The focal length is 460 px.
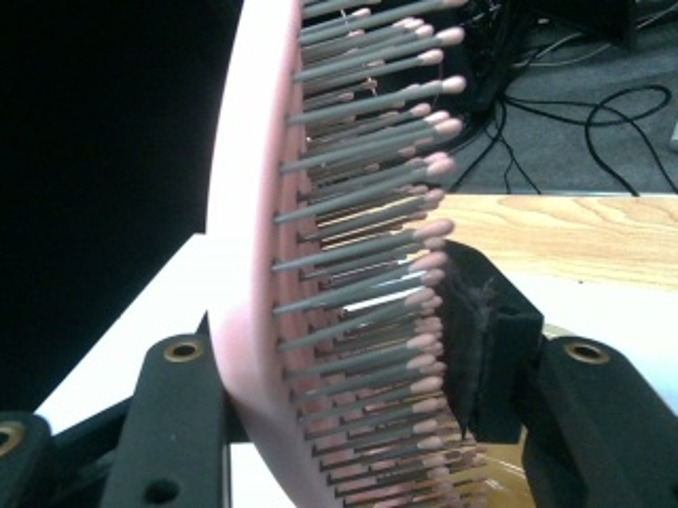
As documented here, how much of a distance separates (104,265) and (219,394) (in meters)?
1.151

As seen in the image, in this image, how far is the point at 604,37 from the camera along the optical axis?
53.48 inches

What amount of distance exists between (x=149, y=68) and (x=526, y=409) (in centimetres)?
120.8

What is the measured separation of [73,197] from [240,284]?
111.1cm

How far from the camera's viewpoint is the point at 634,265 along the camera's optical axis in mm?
288

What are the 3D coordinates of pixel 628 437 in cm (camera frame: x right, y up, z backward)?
(3.4, -2.1, -5.6)

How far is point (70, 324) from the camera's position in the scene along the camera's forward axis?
103.4 centimetres

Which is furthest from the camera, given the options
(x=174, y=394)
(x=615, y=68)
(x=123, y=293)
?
(x=615, y=68)

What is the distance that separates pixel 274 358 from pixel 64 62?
1.127 m

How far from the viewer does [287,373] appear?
7.0 cm

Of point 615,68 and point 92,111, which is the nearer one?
point 92,111

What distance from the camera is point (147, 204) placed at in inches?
44.46

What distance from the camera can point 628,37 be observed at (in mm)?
1300

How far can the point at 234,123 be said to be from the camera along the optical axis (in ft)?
0.199

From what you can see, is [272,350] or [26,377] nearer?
[272,350]

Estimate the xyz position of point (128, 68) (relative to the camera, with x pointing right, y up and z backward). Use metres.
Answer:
(-0.492, 0.432, -1.039)

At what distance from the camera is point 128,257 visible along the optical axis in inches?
43.90

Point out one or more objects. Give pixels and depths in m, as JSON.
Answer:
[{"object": "pink hairbrush", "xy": [287, 263], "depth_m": 0.066}]
